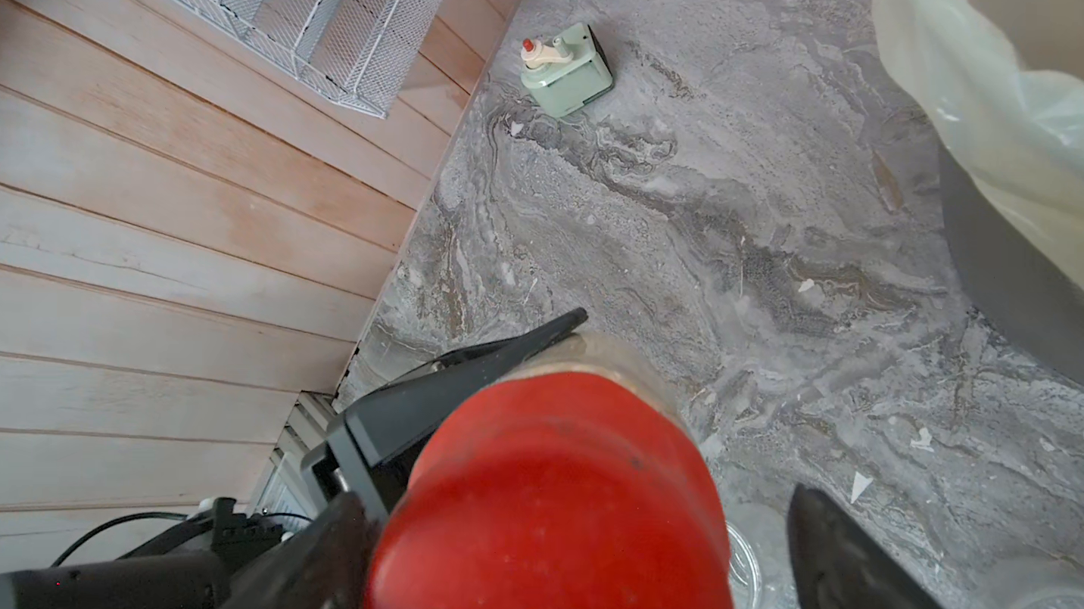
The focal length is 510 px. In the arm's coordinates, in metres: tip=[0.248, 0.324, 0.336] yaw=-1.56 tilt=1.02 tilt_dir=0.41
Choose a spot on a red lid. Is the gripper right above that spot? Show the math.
Red lid: at (547, 540)
Where the gripper would land: (588, 521)
Gap right in the image ≈ 0.008 m, after correcting for the viewing angle (in raw pixels, the point is left of the landing spot)
Gap up in the image ≈ -0.001 m
Image right, in the arm's axes = (cos(yaw), sin(yaw)) = (cos(-1.56), sin(-1.56)) = (0.011, -1.000)
Image up, in the arm's axes = (-sin(yaw), cos(yaw)) = (1.000, 0.011)
Move = gap right × image right + gap up × image up = 0.008 × (0.011, -1.000) + (-0.001) × (1.000, 0.011) = (-0.001, -0.008) m
New position = tip + move = (0.248, 0.324) + (-0.001, -0.008) = (0.247, 0.316) m
Length of the move = √((-0.001)² + (-0.008)²) = 0.008 m
Lined up (within 0.02 m)? 0.008 < 0.02, so yes
